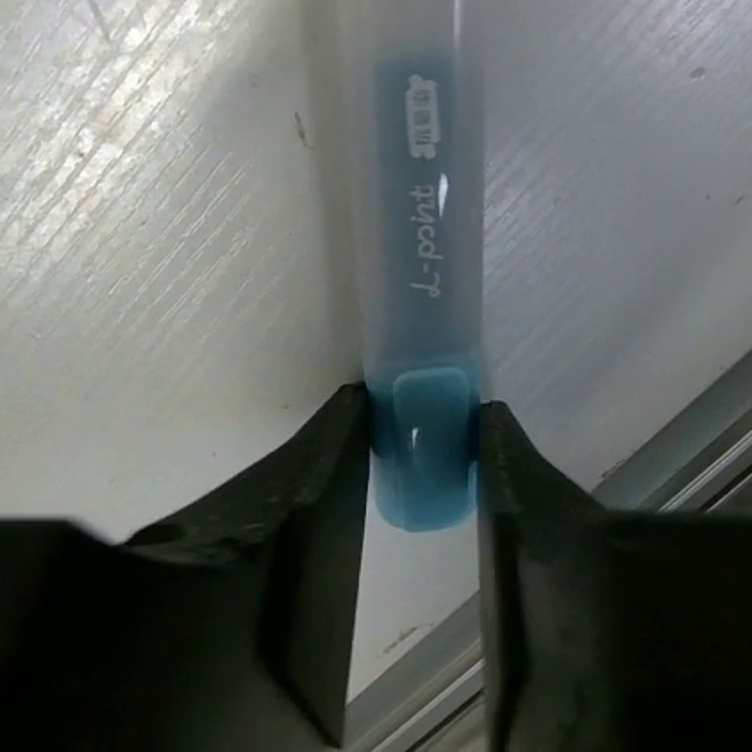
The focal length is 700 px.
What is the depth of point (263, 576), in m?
0.065
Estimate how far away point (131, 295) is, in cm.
13.1
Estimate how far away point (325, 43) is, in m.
0.115
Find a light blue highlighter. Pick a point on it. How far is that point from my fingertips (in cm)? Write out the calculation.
Where the fingertips would meet: pixel (423, 408), depth: about 14.9 cm
Light blue highlighter: pixel (406, 24), depth: about 10.9 cm
Forward = object depth - fingertip depth = 10.9 - 14.9 = -4.0 cm
Right of the fingertips: about -0.1 cm
Down from the fingertips: about -6.4 cm
Distance = sqrt(forward^2 + right^2 + down^2) = sqrt((-4.0)^2 + (-0.1)^2 + (-6.4)^2) = 7.5 cm
